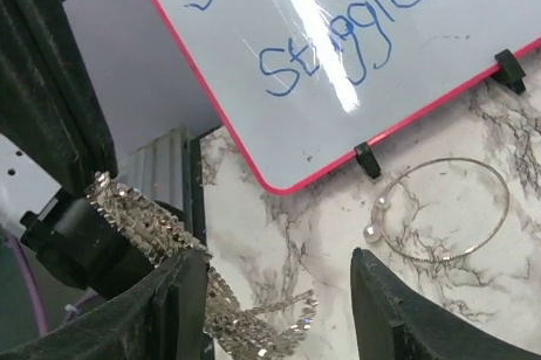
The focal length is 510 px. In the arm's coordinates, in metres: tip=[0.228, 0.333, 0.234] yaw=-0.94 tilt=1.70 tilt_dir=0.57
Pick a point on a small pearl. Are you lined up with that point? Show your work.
Small pearl: pixel (372, 233)
Spot straight below the gripper: below the image
Gap right in the image ≈ -0.021 m
Gap up in the image ≈ 0.205 m
Image right, in the arm's axes = (cos(yaw), sin(yaw)) = (cos(-0.94), sin(-0.94)) = (0.590, -0.808)
Image up, in the arm's axes = (-sin(yaw), cos(yaw)) = (0.808, 0.590)
Move = gap right × image right + gap up × image up = -0.021 × (0.590, -0.808) + 0.205 × (0.808, 0.590) = (0.153, 0.138) m
Target = tip + move = (0.228, 0.333) + (0.153, 0.138) = (0.381, 0.471) m
Distance to move = √(0.153² + 0.138²) = 0.206 m
Lined up (within 0.02 m)? 0.206 ≥ 0.02, so no
